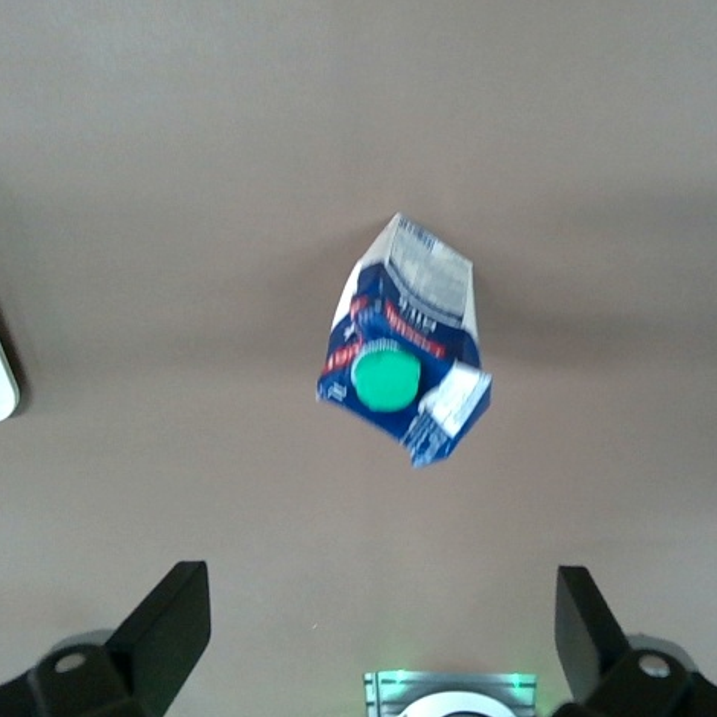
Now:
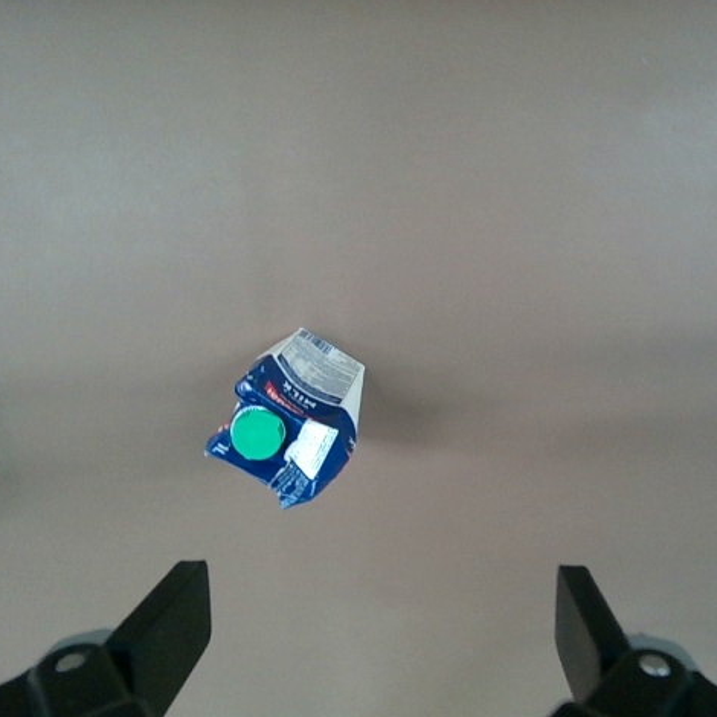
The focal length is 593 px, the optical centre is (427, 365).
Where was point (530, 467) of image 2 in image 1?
[650, 392]
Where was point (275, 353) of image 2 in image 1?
[384, 257]
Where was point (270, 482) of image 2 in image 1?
[402, 439]
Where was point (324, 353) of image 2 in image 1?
[428, 249]
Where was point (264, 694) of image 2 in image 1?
[336, 593]
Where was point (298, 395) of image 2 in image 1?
[415, 315]
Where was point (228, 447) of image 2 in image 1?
[345, 392]
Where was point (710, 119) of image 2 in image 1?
out of view
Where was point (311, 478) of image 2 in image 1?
[451, 434]
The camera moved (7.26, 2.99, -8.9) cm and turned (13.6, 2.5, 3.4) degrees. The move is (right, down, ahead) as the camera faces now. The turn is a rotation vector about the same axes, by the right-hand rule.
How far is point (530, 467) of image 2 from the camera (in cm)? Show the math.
In image 1: (650, 392)
Lens distortion: small
With the camera's turn undone = (650, 392) rotated by (-13.6, -2.5, -3.4) degrees = (634, 523)
Shift in x = 634 - 530 = 104 px
Pixels from centre = 634 - 427 = 207 px
Depth = (focal length * move right - pixels from centre * move ahead) / shift = (593 * 7.26 - 207 * (-8.9)) / 104 = (4305.18 - (-1842.3)) / 104 = 6147.48 / 104 = 59.1 cm
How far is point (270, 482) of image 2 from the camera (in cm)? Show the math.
In image 1: (402, 439)
Lens distortion: small
With the camera's turn undone = (402, 439) rotated by (-13.6, -2.5, -3.4) degrees = (383, 592)
Shift in x = 383 - 270 = 113 px
Pixels from centre = 383 - 427 = -44 px
Depth = (focal length * move right - pixels from centre * move ahead) / shift = (593 * 7.26 - (-44) * (-8.9)) / 113 = (4305.18 - 391.6) / 113 = 3913.58 / 113 = 34.6 cm
